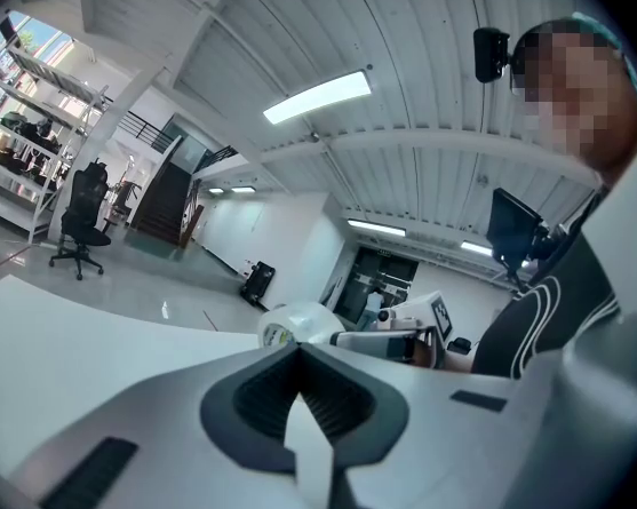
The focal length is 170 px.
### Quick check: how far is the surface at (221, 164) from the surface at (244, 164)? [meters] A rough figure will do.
1.4 m

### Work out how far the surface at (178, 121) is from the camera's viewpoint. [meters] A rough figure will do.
5.1 m

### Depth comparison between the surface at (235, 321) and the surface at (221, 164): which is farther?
the surface at (221, 164)

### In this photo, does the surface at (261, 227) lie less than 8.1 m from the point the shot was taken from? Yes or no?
yes

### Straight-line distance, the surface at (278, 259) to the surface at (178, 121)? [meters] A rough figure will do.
8.1 m

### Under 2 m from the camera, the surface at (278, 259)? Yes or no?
no

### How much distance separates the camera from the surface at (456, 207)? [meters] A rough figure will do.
2.3 m

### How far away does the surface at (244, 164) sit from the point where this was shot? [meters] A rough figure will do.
3.3 m

